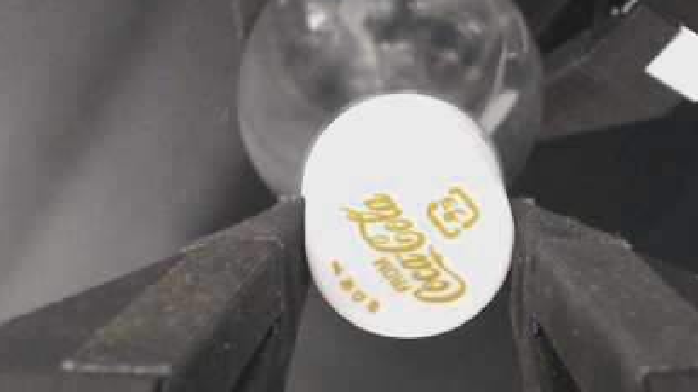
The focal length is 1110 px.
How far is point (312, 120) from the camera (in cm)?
21.8
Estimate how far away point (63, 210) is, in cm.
36.7
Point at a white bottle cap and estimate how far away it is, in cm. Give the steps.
Location: (407, 219)
Endpoints: (395, 95), (419, 336)
Apparent size = sqrt((419 - 395)^2 + (336 - 95)^2) = 242 px
Real size: about 3.8 cm
Depth = focal length * real size / apparent size = 1110 * 3.8 / 242 = 17.4 cm
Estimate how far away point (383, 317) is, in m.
0.174
